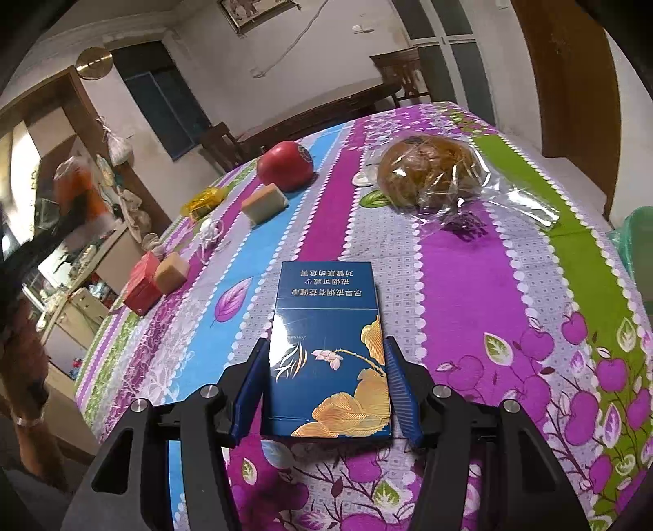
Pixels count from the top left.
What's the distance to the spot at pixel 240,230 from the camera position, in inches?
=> 12.5
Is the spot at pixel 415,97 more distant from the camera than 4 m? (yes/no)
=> No.
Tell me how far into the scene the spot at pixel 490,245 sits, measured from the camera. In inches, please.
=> 5.5
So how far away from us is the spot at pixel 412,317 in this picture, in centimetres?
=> 13.2
